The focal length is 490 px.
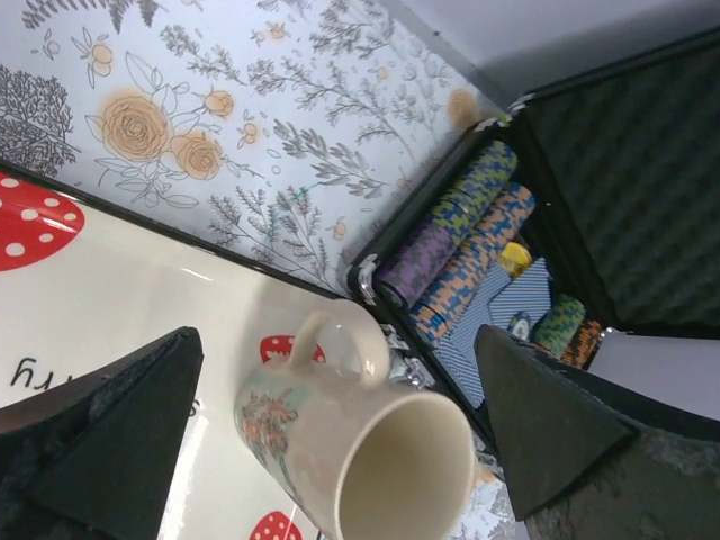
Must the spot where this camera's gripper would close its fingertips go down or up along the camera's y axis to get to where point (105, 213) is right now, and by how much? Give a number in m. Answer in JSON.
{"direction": "up", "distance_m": 0.052}

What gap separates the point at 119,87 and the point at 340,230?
0.178 m

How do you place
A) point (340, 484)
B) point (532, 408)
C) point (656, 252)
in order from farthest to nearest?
point (656, 252)
point (340, 484)
point (532, 408)

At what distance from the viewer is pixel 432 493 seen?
274mm

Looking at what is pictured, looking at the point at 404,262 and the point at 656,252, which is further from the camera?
the point at 656,252

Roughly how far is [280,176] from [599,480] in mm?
300

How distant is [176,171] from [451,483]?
0.813 ft

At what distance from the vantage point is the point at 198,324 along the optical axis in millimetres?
312

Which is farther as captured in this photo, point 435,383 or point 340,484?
point 435,383

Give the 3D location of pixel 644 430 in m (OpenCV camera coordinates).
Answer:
(0.041, 0.023, 0.071)

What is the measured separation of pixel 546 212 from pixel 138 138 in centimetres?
36.3

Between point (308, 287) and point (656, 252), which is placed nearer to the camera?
point (308, 287)

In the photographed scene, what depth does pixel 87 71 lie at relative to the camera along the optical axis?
0.269 m

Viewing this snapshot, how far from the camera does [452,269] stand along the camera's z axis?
40.3 centimetres

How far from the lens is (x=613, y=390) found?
3.70 inches

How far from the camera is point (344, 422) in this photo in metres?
0.233

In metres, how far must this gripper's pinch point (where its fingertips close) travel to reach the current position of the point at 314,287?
0.199

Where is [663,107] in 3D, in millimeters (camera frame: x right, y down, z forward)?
(223, -120, 367)

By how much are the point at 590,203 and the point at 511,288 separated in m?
0.110

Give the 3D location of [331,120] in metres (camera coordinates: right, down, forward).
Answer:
(-0.022, -0.113, 0.370)

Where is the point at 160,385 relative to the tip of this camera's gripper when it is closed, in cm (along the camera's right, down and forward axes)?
(-4.1, 0.8, -3.5)

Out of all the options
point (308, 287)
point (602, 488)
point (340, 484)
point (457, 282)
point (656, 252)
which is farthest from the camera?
point (656, 252)

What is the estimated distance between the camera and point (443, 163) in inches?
16.54

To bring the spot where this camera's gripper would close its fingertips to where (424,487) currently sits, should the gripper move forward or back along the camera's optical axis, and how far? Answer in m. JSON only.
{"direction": "forward", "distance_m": 0.127}

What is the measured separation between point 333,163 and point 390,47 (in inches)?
4.50

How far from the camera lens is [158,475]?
11.2cm

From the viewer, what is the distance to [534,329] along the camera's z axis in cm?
49.8
